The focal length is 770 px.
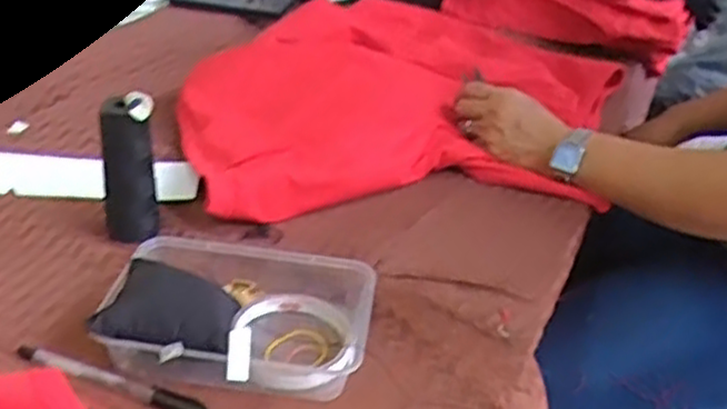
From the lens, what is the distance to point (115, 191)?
2.025ft

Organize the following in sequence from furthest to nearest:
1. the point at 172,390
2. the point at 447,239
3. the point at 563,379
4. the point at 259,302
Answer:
1. the point at 563,379
2. the point at 447,239
3. the point at 259,302
4. the point at 172,390

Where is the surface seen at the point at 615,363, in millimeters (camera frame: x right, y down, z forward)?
(239, 151, 735)

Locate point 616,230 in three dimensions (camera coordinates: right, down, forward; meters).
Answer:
(0.248, 0.026, 0.758)

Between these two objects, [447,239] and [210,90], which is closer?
[447,239]

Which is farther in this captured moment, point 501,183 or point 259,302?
point 501,183

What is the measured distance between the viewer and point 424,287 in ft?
2.006

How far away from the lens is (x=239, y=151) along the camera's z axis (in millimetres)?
700

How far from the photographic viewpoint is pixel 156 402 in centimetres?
47.9

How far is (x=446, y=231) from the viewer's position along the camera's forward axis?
680 mm

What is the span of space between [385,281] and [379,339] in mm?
66

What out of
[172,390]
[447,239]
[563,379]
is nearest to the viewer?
[172,390]

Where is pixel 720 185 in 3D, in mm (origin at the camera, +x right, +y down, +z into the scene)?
(325, -18, 705)

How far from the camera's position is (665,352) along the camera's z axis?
0.728 meters

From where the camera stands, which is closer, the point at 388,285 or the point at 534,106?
the point at 388,285

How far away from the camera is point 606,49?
1122mm

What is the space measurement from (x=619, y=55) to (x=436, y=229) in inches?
23.29

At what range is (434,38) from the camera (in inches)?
40.78

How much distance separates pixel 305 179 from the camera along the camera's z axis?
0.666 meters

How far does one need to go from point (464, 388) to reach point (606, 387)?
27.8 centimetres

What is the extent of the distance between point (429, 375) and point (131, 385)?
19.4 cm

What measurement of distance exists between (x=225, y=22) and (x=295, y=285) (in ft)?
1.728

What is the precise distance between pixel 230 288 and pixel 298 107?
22.5 cm
